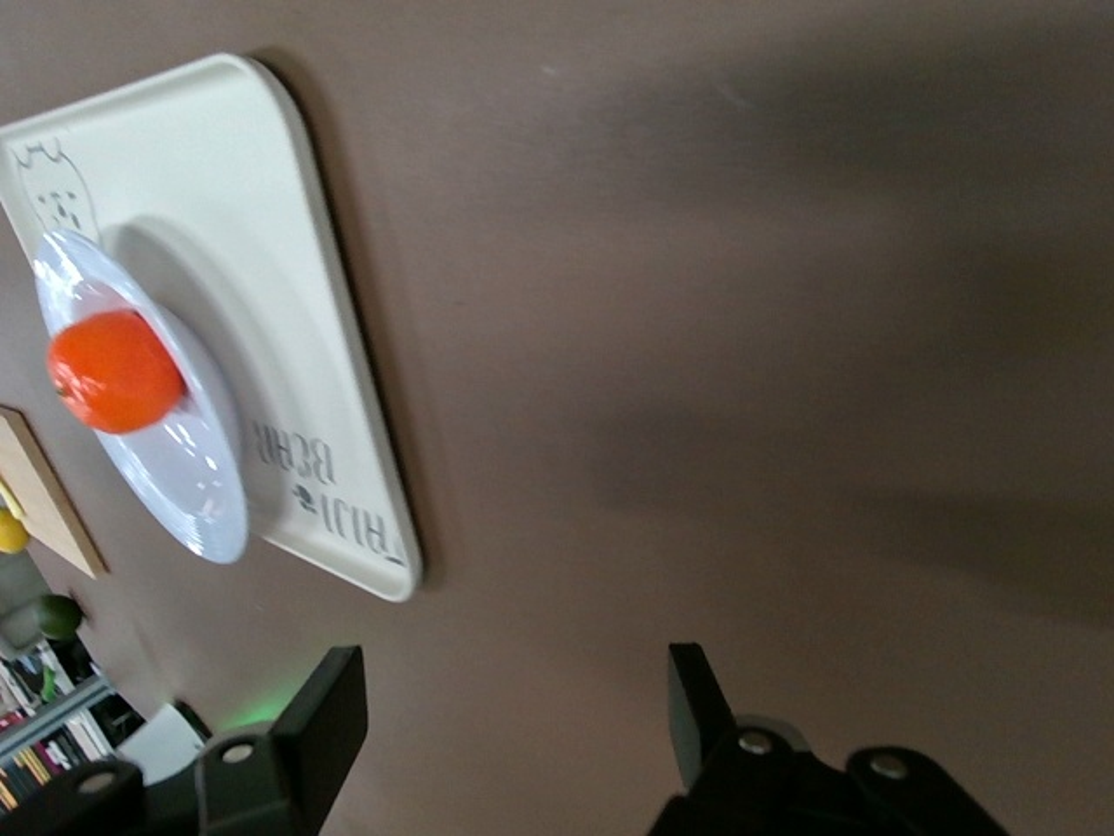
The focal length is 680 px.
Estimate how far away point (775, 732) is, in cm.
11.1
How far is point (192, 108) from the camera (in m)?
0.30
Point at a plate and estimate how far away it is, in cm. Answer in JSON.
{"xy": [180, 462], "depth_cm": 49.2}
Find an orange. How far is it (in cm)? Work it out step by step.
Pixel: (114, 373)
Edges: (86, 319), (140, 426)
Apparent size = √((140 - 86)² + (426 - 319)²) = 120 px
True size ≈ 6.9 cm
Depth = focal length · true size / apparent size = 680 · 6.9 / 120 = 39.1 cm
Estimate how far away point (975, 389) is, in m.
0.16
